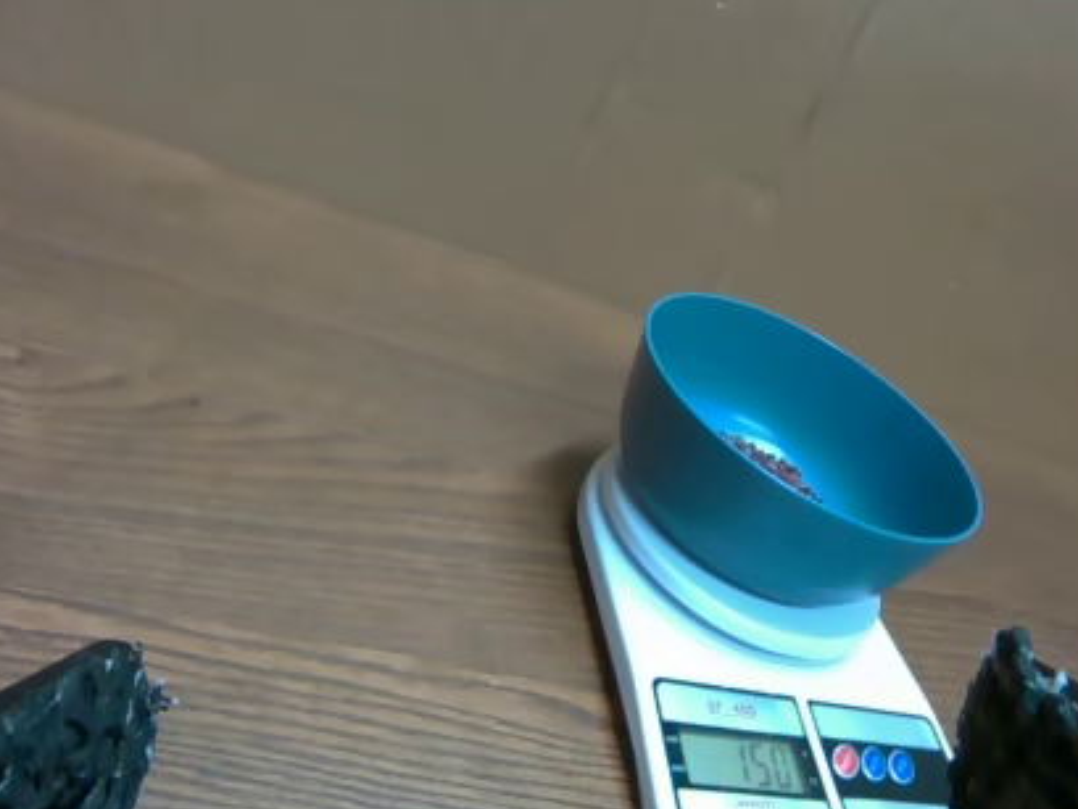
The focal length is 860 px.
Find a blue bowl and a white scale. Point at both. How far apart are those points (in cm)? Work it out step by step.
Blue bowl: pixel (736, 375), depth ≈ 45.4 cm
White scale: pixel (784, 725), depth ≈ 32.9 cm
Difference across the image ≈ 13.7 cm
Depth difference = 45.4 - 32.9 = 12.5 cm
Distance = √(difference across the image² + depth difference²) = √(13.7² + 12.5²) = 18.5 cm
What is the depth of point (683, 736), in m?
0.30
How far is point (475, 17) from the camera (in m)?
0.54
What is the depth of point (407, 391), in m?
0.44
